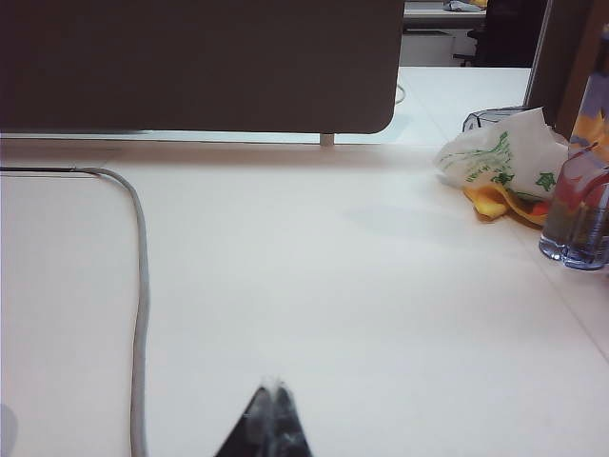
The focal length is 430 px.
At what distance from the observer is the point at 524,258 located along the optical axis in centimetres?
42.6

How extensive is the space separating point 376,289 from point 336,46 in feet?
1.302

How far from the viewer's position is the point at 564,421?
0.267 metres

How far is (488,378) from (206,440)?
18.9cm

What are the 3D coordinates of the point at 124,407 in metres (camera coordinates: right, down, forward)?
(-0.117, 0.114, 0.275)

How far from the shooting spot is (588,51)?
569mm

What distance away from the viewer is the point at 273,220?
19.42 inches

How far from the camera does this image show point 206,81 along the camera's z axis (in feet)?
2.157

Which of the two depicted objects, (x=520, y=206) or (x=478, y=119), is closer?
(x=520, y=206)

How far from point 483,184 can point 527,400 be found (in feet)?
0.995

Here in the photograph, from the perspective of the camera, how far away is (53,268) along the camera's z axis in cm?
40.7

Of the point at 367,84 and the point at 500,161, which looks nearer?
the point at 500,161

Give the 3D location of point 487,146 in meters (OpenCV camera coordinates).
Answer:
(0.207, -0.094, 0.507)

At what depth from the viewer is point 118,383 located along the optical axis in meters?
0.291

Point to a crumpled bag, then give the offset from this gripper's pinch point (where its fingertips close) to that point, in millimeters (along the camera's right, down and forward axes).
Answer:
(500,157), offset (226, -116, 399)

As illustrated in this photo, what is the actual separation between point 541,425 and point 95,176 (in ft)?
1.915

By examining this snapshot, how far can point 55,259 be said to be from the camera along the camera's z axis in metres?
0.420

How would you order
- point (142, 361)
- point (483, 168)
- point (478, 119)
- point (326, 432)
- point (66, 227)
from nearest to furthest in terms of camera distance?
point (326, 432) → point (142, 361) → point (66, 227) → point (483, 168) → point (478, 119)
